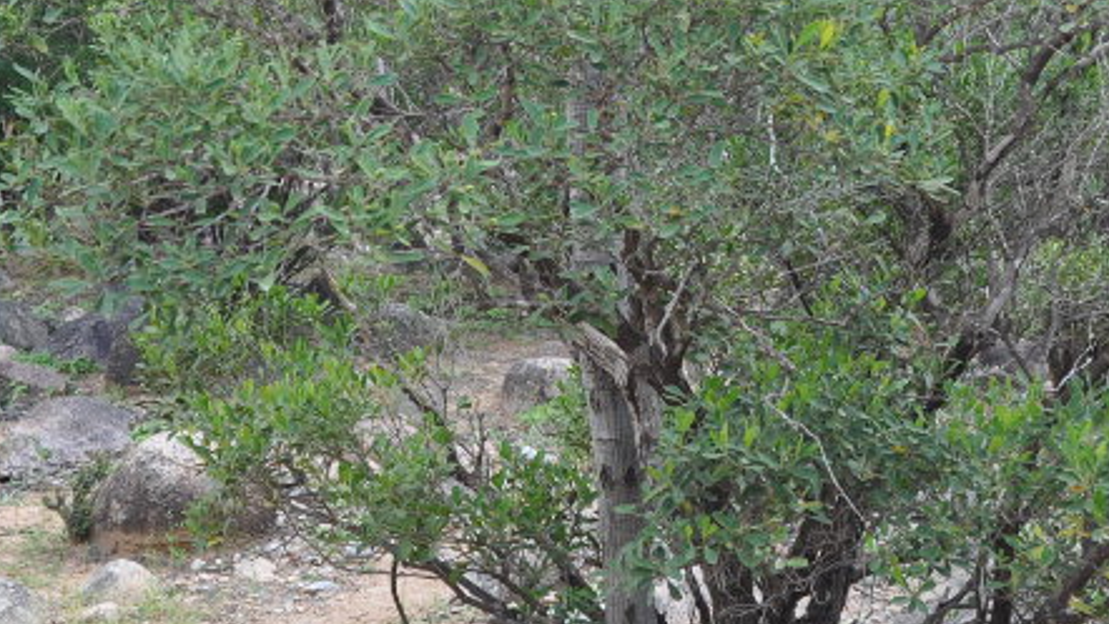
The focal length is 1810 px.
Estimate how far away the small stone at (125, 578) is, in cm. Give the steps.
Endpoints: (83, 585), (158, 587)
Real size ≈ 38.2 cm
Size in the image = √((158 − 83)² + (587 − 585)²) = 75 px
Depth = focal length × real size ÷ size in the image = 1810 × 38.2 ÷ 75 = 921.9 cm
